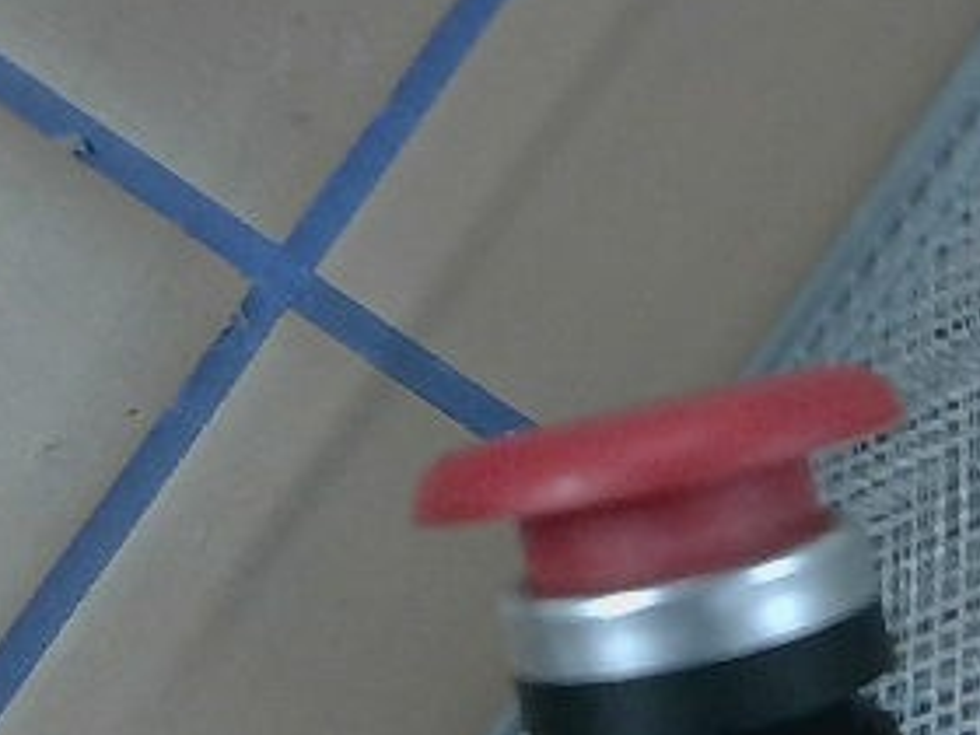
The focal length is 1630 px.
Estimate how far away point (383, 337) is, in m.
0.381
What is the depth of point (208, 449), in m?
0.380
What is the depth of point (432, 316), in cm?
38.1
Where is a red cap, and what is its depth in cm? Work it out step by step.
Pixel: (684, 488)
Endpoints: (647, 406), (685, 576)
Span in pixels = sqrt((685 - 647)^2 + (576 - 406)^2) = 174 px
Real span ≈ 1.5 cm
Distance from the camera = focal length * real span / span in pixels = 1630 * 1.5 / 174 = 14.1 cm
